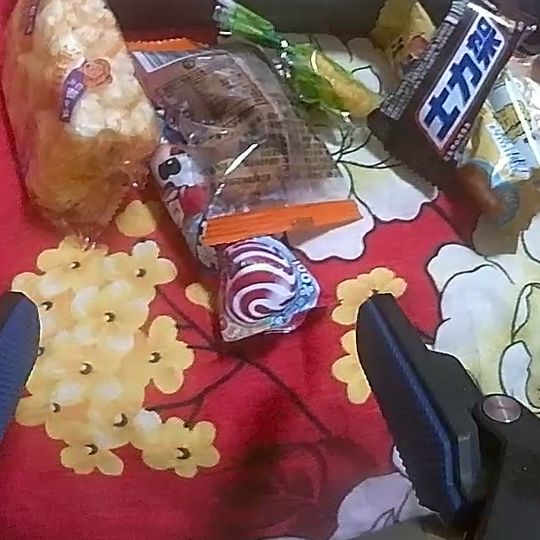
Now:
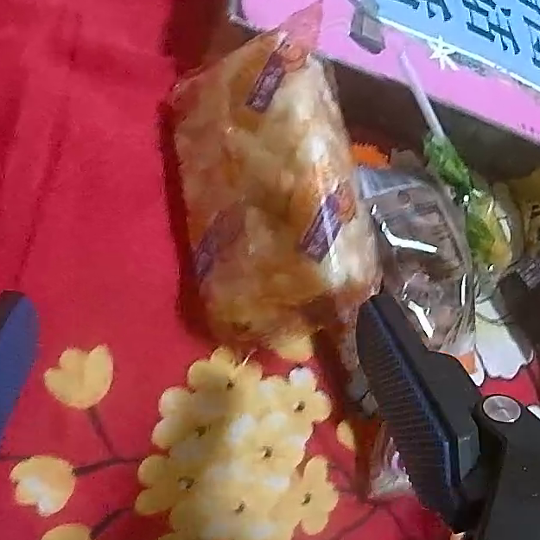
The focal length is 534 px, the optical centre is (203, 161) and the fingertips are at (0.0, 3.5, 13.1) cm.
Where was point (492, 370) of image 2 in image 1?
[383, 215]
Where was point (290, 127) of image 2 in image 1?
[45, 34]
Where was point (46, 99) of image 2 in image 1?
out of view
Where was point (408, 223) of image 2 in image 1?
[193, 82]
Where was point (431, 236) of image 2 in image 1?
[220, 86]
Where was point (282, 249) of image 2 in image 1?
[52, 126]
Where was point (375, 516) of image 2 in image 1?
[242, 372]
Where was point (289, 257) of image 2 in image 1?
[56, 131]
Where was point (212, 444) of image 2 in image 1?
[58, 315]
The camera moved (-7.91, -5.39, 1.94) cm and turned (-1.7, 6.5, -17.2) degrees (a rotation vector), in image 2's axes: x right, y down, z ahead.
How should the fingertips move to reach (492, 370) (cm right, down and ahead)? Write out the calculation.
In image 1: (383, 215)
Lens distortion: too large to triangulate
Depth by eye: about 18.1 cm
Right of the camera: about 11.7 cm
Down from the camera: about 8.4 cm
From the fingertips = (right, down, depth) - fingertips = (11.7, 8.4, 18.1) - (0.0, 3.5, 13.1) = (11.7, 4.9, 5.0) cm
Would closing now pinch that exact spot? no
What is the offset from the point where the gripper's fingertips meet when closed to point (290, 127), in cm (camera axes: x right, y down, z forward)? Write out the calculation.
In image 1: (45, 34)
Lens distortion: small
Corrected for the turn = (45, 34) rotated by (1.7, -6.5, 17.2) degrees = (26, -40)
Disparity in x = 26 - 290 = -264 px
Pixels from centre = 26 - 203 = -177 px
Depth = (focal length * move right - pixels from centre * move ahead) / disparity = (534 * (-7.91) - (-177) * 1.94) / (-264) = (-4223.94 - (-343.38)) / (-264) = -3880.56 / (-264) = 14.7 cm
Right of the camera = (x - centre x) * depth / focal length = (290 - 203) * 14.7 / 534 = 2.4 cm
Down from the camera = (y - centre y) * depth / focal length = (127 - 161) * 14.7 / 534 = -0.9 cm
From the fingertips = (right, down, depth) - fingertips = (2.4, -0.9, 14.7) - (0.0, 3.5, 13.1) = (2.4, -4.4, 1.6) cm
Would closing now pinch that exact spot? no
